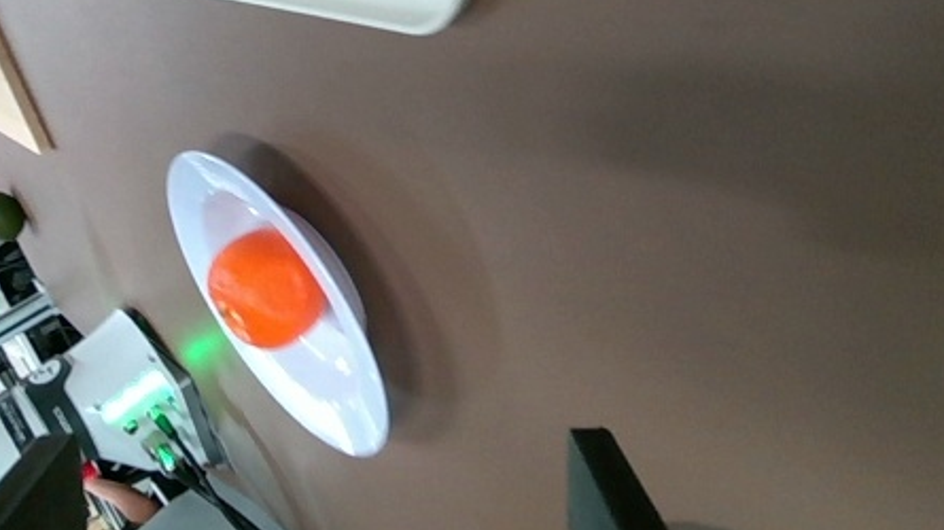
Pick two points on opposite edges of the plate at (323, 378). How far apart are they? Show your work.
True size ~ 20.9 cm
Opposite edges: (186, 153), (380, 444)
Apparent size = sqrt((380 - 186)**2 + (444 - 153)**2) = 350 px
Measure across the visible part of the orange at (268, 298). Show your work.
True size ~ 6.8 cm
Opposite edges: (231, 243), (295, 338)
Apparent size = sqrt((295 - 231)**2 + (338 - 243)**2) = 115 px
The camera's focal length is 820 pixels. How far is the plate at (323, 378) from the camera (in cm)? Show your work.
Depth = focal length * true size / apparent size = 820 * 20.9 / 350 = 49.0 cm
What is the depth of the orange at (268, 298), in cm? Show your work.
Depth = focal length * true size / apparent size = 820 * 6.8 / 115 = 48.5 cm
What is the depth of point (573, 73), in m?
0.279
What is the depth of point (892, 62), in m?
0.198
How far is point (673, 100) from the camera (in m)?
0.253
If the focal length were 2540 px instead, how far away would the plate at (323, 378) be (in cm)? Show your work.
Depth = focal length * true size / apparent size = 2540 * 20.9 / 350 = 151.7 cm
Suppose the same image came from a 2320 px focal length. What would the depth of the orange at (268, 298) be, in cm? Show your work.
Depth = focal length * true size / apparent size = 2320 * 6.8 / 115 = 137.2 cm
